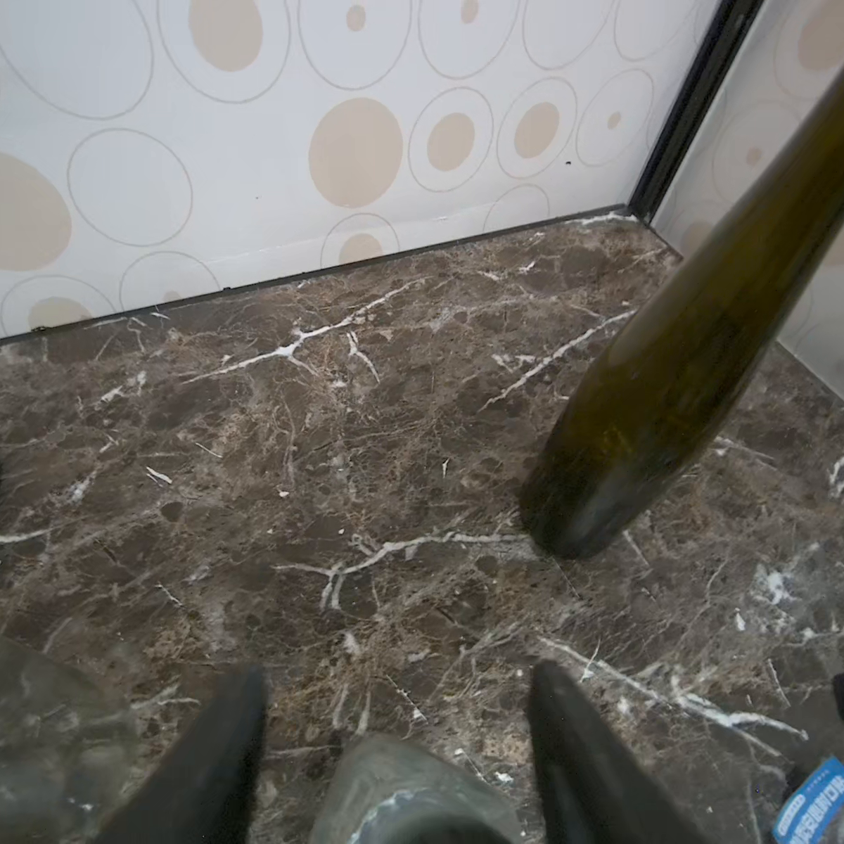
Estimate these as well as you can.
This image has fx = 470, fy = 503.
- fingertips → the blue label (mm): 352
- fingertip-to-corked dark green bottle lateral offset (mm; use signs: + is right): +131
